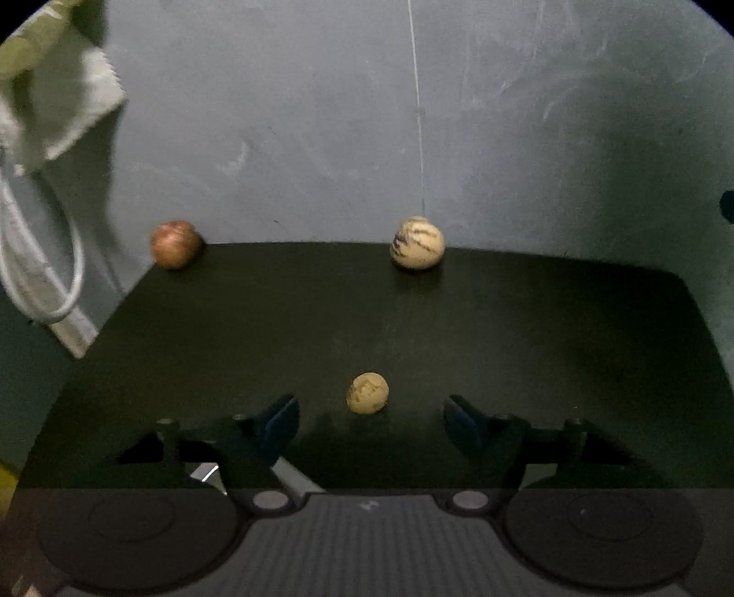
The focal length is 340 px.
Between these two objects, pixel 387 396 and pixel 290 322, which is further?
pixel 290 322

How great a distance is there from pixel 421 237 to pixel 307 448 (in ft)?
0.654

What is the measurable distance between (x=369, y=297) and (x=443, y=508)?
0.266m

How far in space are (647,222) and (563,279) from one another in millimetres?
131

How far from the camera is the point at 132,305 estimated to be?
1.153ft

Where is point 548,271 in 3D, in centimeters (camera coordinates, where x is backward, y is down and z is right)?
(-31.6, -4.8, 18.5)

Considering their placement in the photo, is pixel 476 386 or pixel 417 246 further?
pixel 417 246

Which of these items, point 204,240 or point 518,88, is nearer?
point 518,88

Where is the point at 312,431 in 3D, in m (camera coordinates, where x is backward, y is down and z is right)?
(-0.226, 0.079, -0.041)

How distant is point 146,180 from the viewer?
35.9cm

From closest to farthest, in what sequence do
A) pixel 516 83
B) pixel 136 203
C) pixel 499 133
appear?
1. pixel 516 83
2. pixel 499 133
3. pixel 136 203

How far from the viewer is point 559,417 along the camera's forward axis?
20.9 centimetres

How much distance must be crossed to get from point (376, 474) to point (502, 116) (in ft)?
0.995

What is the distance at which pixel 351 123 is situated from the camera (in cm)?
28.1

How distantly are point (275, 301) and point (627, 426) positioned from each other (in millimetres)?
331

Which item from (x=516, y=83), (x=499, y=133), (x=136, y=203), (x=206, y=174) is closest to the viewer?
(x=516, y=83)

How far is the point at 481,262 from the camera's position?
13.13 inches

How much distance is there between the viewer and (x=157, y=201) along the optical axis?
0.384 meters

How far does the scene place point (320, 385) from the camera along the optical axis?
25.2 centimetres

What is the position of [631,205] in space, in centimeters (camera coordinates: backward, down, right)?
(-26.5, -11.8, 27.4)

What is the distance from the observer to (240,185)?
35.2cm

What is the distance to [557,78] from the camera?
0.204m

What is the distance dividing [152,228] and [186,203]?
95 millimetres
